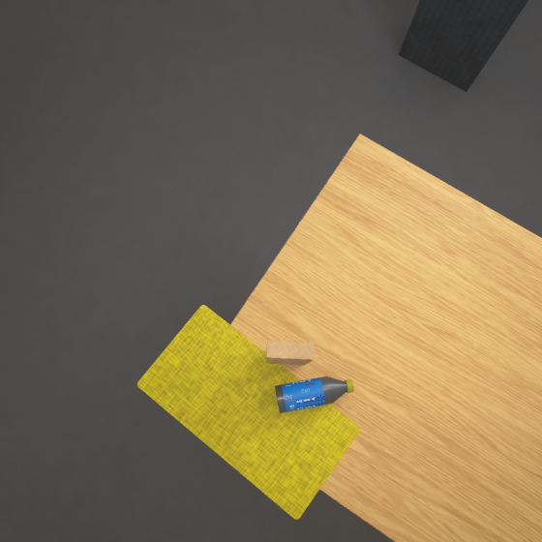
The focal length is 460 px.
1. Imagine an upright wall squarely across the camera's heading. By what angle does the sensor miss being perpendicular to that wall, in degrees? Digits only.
14
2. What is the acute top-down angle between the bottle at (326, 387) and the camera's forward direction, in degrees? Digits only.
78
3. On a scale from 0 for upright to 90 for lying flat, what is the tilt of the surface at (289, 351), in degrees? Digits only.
90
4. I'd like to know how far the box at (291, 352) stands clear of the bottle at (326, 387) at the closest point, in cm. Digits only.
3.3
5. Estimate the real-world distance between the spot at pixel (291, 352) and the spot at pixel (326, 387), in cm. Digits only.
19.9
